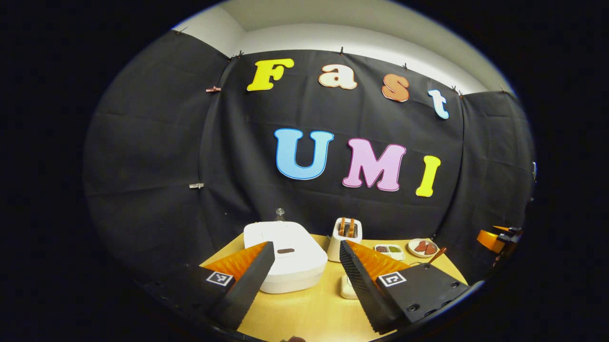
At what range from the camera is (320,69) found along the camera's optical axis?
2.380 feet

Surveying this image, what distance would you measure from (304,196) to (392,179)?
1.659 ft

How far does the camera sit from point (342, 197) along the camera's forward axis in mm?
796

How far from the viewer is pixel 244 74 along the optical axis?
30.28 inches

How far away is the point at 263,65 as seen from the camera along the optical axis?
74.6cm

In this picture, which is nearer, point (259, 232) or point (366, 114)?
point (259, 232)

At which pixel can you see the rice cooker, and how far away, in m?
(285, 256), 0.353 m

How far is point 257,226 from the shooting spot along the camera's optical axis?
527 mm

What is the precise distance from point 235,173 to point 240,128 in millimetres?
301

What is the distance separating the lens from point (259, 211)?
2.724 feet

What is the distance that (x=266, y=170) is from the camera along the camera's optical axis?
2.738 ft

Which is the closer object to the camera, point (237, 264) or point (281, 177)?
point (237, 264)

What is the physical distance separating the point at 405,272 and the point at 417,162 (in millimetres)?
865

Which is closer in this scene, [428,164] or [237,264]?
[237,264]

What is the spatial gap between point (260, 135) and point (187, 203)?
65.9 cm

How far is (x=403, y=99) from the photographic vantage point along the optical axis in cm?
66.1

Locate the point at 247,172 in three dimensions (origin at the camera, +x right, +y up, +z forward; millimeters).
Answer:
(-330, 8, 816)

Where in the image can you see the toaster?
(346, 237)

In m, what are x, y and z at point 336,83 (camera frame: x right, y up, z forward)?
(0.177, 0.597, 0.723)
